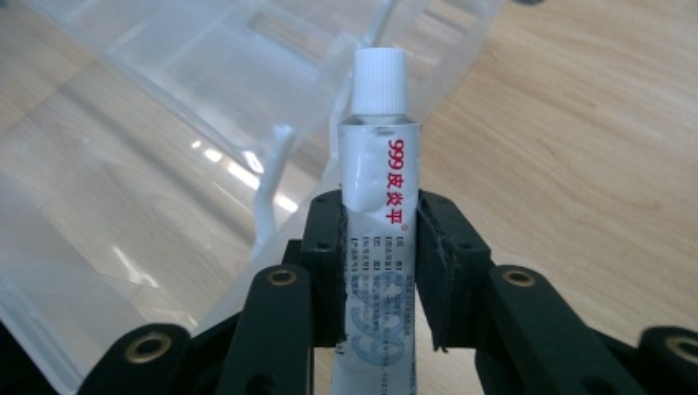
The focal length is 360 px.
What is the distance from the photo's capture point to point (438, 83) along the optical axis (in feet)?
1.04

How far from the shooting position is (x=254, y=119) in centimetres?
31.9

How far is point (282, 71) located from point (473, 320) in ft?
1.03

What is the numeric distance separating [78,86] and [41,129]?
5.2 centimetres

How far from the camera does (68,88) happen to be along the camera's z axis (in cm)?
34.5

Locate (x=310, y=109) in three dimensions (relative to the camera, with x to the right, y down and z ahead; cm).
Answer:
(-3.4, -7.8, 32.0)

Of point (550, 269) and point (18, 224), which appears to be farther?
point (18, 224)

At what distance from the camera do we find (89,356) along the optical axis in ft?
0.82

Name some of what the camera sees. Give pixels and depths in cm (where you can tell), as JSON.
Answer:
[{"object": "clear box", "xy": [150, 165]}, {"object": "tube", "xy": [379, 204], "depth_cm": 8.8}]

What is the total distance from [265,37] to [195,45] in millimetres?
72

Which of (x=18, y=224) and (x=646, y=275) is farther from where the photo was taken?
(x=18, y=224)

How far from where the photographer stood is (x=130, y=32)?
37.1cm

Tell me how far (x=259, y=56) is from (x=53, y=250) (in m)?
0.24

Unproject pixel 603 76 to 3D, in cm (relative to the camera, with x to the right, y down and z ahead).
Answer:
(23.0, -10.9, 32.0)

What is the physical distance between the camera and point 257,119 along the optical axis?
1.047ft

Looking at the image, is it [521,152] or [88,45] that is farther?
[88,45]

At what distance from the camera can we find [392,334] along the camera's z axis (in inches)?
3.61

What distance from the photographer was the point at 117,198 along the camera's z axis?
0.971 ft
